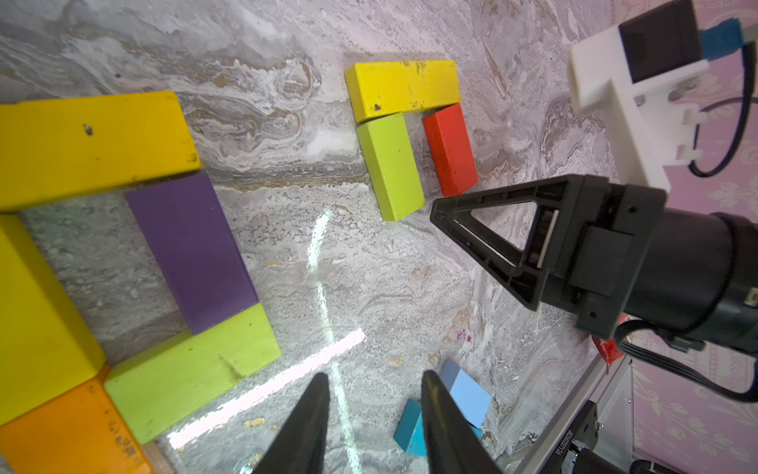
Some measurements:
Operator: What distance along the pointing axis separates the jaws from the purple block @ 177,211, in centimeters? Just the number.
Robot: 3.9
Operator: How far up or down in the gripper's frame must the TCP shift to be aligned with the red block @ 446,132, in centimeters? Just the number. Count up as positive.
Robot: 6.2
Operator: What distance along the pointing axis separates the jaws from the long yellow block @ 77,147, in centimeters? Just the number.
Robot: 3.3
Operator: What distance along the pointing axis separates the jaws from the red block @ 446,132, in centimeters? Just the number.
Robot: 14.3
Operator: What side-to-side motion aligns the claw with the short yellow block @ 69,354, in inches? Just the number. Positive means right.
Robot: -4.3
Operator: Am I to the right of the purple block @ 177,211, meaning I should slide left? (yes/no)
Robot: yes
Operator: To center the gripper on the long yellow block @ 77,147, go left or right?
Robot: left
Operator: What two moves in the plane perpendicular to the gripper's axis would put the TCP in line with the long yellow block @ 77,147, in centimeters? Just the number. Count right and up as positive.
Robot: [-10.5, 7.1]
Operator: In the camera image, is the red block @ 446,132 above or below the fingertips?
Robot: above
